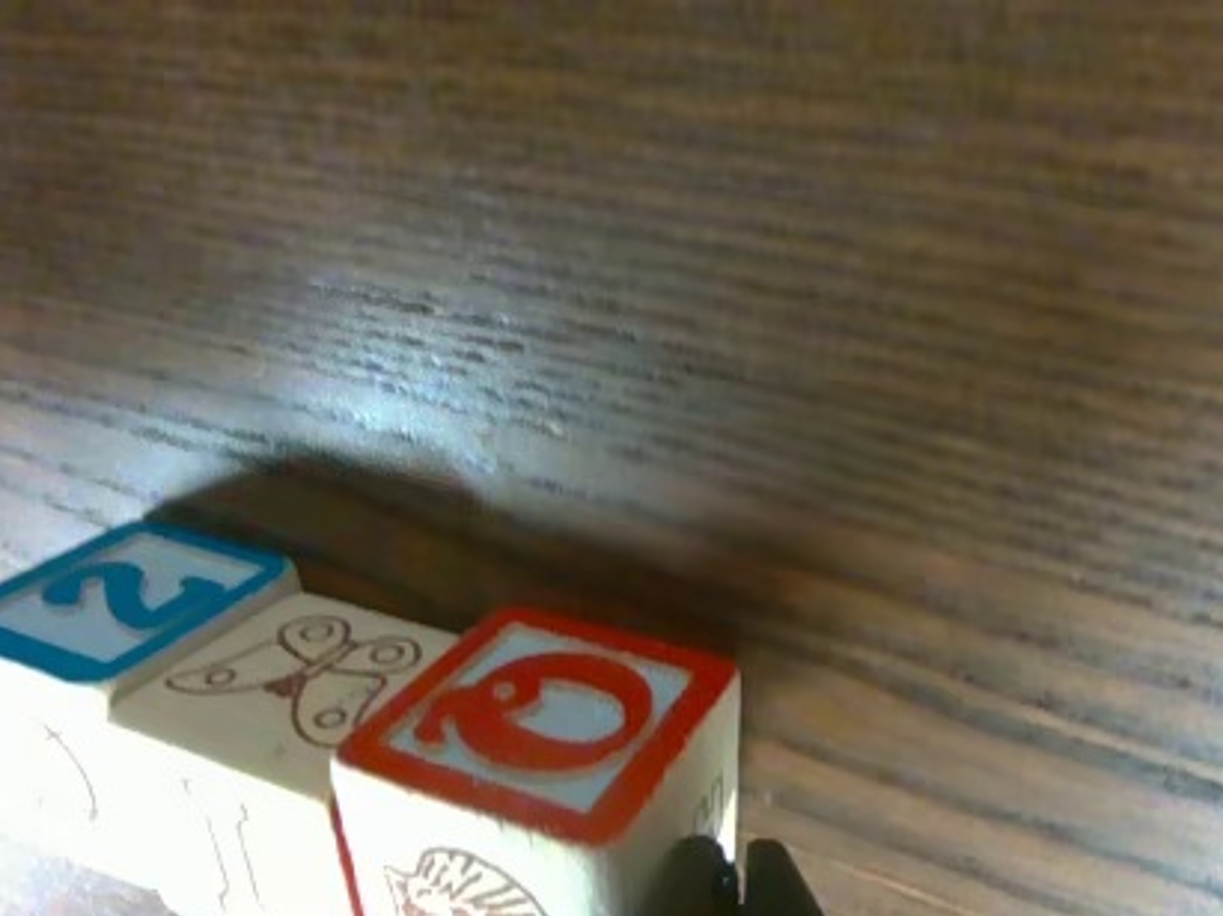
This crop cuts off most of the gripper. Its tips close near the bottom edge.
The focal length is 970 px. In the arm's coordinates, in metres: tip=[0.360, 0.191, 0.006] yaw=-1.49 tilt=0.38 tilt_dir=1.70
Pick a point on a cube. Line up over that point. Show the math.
Cube: pixel (540, 762)
Spot straight below the gripper: (778, 785)
Gap right in the picture ≈ -0.016 m
Gap up in the picture ≈ 0.013 m
Picture right, in the arm's axes = (cos(yaw), sin(yaw)) = (cos(-1.49), sin(-1.49)) = (0.081, -0.997)
Picture up, in the arm's axes = (-sin(yaw), cos(yaw)) = (0.997, 0.081)
Move = gap right · picture right + gap up · picture up = -0.016 · (0.081, -0.997) + 0.013 · (0.997, 0.081) = (0.012, 0.017) m
Target = tip + move = (0.360, 0.191) + (0.012, 0.017) = (0.372, 0.208) m
Distance to move = √(0.012² + 0.017²) = 0.021 m
Already lined up (within 0.02 m)? 0.021 ≥ 0.02, so no
